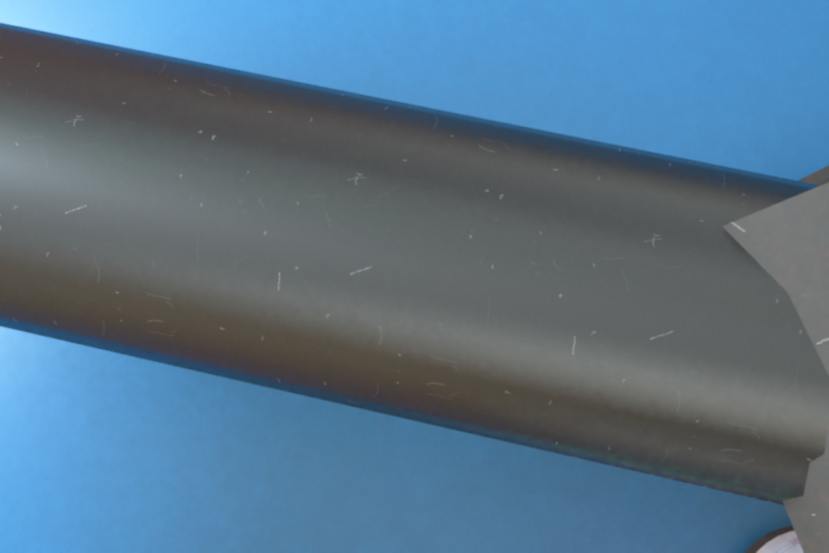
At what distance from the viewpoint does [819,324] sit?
0.29 m

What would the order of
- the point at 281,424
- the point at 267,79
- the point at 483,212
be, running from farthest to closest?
the point at 281,424 > the point at 267,79 > the point at 483,212

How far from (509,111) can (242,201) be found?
327mm

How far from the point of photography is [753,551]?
1.985 feet

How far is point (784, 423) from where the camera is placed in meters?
0.30

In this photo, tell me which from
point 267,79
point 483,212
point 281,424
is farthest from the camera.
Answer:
point 281,424

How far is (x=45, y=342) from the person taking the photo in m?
0.62

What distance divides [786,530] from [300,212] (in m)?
0.36

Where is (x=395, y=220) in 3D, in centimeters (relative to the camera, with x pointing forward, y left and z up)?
(30.6, 0.4, 1.1)

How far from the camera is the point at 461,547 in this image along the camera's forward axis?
2.022ft

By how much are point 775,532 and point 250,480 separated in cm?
20.4

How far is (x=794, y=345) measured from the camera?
0.966 feet

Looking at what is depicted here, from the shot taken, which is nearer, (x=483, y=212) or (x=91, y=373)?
(x=483, y=212)

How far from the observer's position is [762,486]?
1.020 ft

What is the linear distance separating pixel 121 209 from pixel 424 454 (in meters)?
0.32

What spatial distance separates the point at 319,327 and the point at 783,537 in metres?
0.34

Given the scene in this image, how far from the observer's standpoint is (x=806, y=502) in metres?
0.31

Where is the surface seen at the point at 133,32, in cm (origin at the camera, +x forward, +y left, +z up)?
(62.9, 11.2, 9.7)

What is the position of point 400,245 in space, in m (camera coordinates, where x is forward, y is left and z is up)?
(0.306, 0.003, 0.006)

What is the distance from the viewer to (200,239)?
311 mm

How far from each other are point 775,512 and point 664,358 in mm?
339

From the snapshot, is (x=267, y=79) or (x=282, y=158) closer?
(x=282, y=158)
